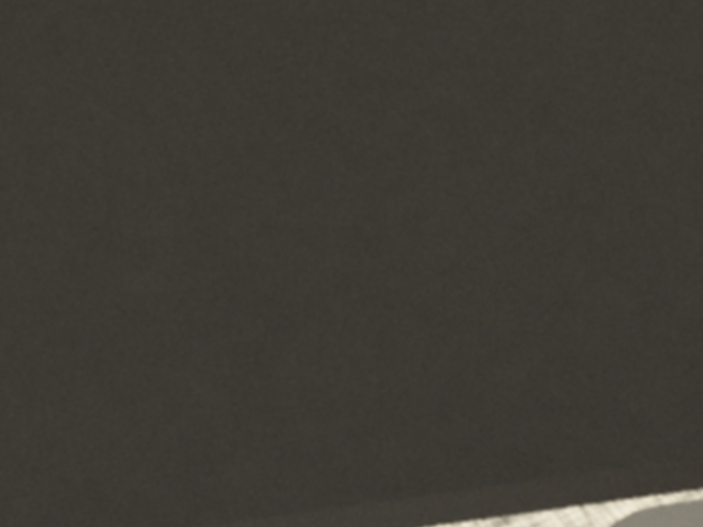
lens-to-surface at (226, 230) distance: 26.3 cm
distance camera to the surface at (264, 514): 31.4 cm
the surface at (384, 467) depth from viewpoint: 30.8 cm
